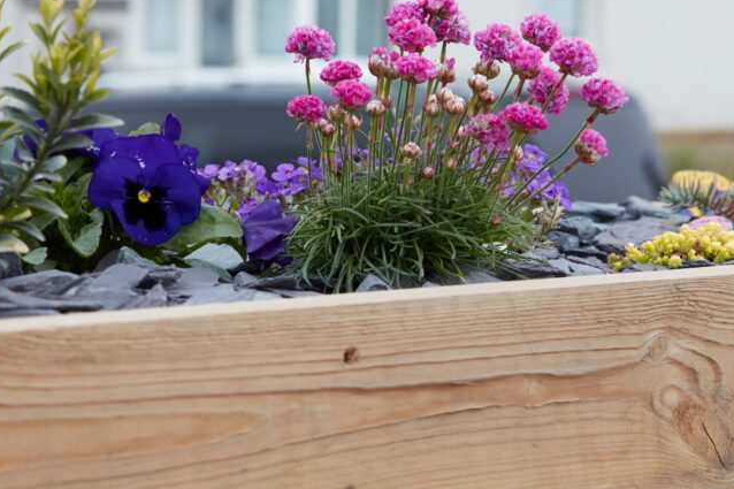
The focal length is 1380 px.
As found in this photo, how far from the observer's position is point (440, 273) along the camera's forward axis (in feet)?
6.43

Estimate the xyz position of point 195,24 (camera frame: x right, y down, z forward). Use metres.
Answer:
(-2.84, -3.62, 22.67)

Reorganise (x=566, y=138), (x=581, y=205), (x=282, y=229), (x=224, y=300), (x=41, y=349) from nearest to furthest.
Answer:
(x=41, y=349) < (x=224, y=300) < (x=282, y=229) < (x=581, y=205) < (x=566, y=138)

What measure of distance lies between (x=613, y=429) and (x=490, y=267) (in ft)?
1.26

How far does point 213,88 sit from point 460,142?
14.0ft

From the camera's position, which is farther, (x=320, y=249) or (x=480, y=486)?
(x=320, y=249)

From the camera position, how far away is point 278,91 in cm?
592

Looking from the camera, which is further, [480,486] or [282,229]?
[282,229]

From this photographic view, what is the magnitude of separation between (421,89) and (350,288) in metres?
3.14

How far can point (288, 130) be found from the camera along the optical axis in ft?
18.8

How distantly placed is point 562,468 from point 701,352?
0.78 feet

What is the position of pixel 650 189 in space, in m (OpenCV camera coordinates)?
(1.09, -0.21, 5.26)

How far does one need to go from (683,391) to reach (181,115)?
459 centimetres

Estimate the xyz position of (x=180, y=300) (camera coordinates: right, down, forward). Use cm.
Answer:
(-24, 7, 176)

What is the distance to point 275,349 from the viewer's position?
4.94ft

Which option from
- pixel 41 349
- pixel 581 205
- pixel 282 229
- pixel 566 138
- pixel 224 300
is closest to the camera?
pixel 41 349

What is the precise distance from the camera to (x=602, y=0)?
2305cm

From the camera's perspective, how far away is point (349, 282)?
187 centimetres

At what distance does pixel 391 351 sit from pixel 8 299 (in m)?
0.45

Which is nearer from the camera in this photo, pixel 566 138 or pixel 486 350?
pixel 486 350

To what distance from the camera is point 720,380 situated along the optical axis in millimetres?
1760

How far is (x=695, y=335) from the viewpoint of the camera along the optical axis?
1.74 metres

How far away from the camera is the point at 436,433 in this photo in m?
1.61
